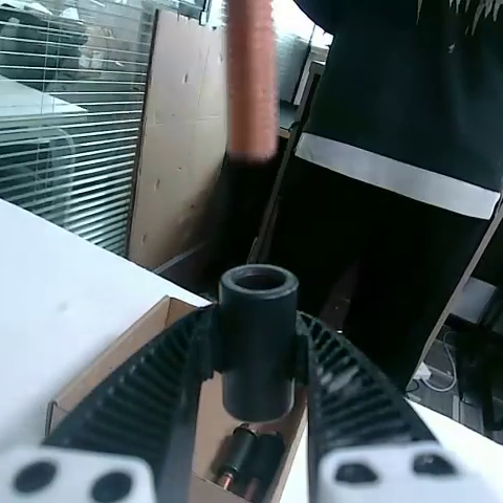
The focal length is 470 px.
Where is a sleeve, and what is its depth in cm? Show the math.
Position in the image: (260, 340)
Edge pixels: (254, 423), (257, 264)
Size in pixels = sqrt((257 - 254)^2 + (423 - 264)^2) = 159 px
True size: about 4.6 cm
Distance = focal length * true size / size in pixels = 470 * 4.6 / 159 = 13.6 cm
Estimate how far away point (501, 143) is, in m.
0.807
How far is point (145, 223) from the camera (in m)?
1.297
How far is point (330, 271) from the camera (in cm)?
103.1
